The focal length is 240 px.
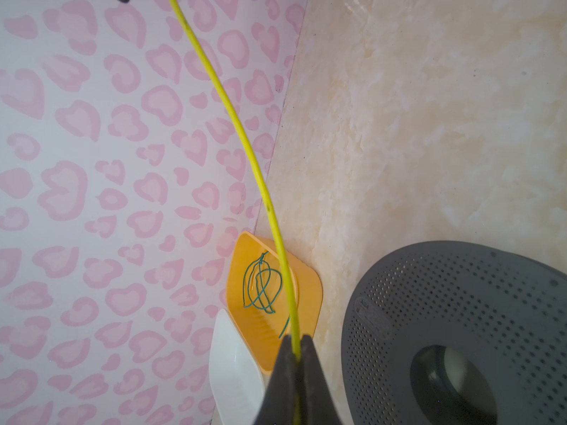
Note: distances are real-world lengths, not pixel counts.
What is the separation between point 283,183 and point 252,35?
0.33 m

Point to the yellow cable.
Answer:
[252,158]

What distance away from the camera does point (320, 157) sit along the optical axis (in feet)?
1.40

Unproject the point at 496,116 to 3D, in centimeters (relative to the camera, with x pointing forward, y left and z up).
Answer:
(21.4, -20.1, 8.5)

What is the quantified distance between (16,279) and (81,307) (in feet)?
0.35

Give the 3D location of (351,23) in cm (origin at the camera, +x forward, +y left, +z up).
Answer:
(41.2, -11.9, 31.0)

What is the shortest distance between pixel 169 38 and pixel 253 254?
438 mm

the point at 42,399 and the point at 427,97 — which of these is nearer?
the point at 427,97

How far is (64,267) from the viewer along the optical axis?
1.555ft

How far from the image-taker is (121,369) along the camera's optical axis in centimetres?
55.3

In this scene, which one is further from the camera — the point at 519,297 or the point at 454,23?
the point at 454,23

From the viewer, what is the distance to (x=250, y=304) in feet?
1.71

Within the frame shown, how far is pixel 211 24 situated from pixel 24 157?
0.41 m

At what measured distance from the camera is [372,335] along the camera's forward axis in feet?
0.70

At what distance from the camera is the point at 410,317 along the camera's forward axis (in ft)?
0.62

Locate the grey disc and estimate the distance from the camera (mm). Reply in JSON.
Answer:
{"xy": [516, 294], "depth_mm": 138}

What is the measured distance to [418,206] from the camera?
0.26 metres

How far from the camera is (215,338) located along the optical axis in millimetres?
548

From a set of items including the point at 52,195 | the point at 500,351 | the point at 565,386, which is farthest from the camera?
the point at 52,195
